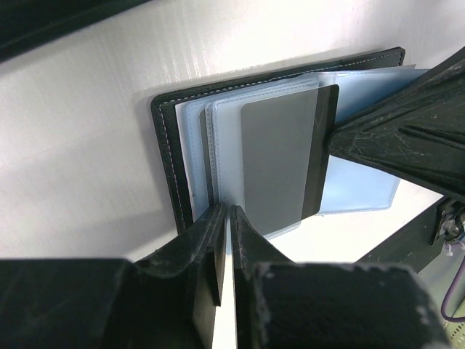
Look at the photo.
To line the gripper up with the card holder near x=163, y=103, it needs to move 2.5 cm to the left.
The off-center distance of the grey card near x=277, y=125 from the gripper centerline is 2.5 cm to the right.
